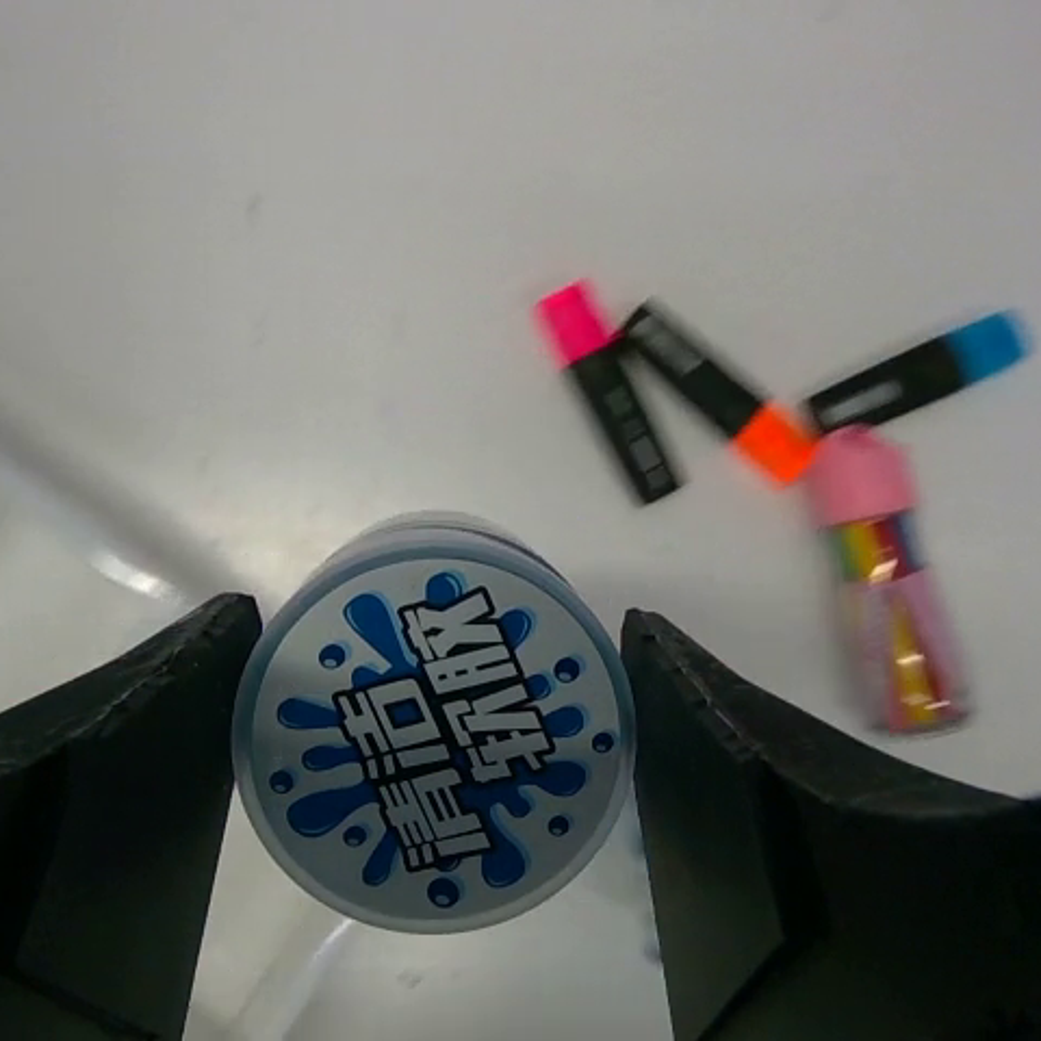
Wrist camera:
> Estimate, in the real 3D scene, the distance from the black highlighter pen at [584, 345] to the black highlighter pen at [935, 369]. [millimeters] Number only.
163
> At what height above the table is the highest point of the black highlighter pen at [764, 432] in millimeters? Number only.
15
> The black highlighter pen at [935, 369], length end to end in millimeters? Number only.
107
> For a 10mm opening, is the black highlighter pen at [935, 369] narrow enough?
No.
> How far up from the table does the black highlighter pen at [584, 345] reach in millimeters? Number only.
15
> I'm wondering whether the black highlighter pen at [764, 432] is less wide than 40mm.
Yes.
